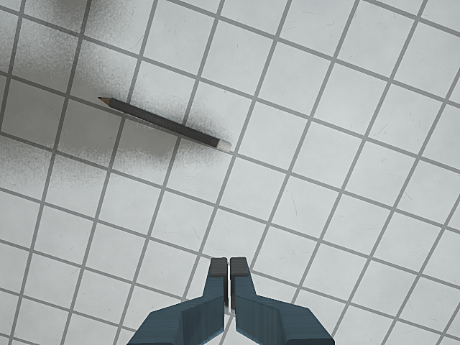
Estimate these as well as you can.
Sideways move to line up with the pencil, please. left by 56 mm
Could you tell me the side and height adjustment to line the gripper up with the spot at pixel (x=144, y=284)? left by 88 mm, down by 115 mm
Using the camera on the wrist, should the hand be nudged up or down to point right at the pencil? up
How much farther forward along the tool axis is the spot at pixel (x=160, y=230) than the fingertips? 186 mm
Operator question: is the spot at pixel (x=160, y=230) on the right of the gripper? no
What's the lateral misalignment of the spot at pixel (x=432, y=241) relative to the jaws? right by 209 mm
The pencil: still ahead of the fingertips after they advance 100 mm in the direction they face? yes
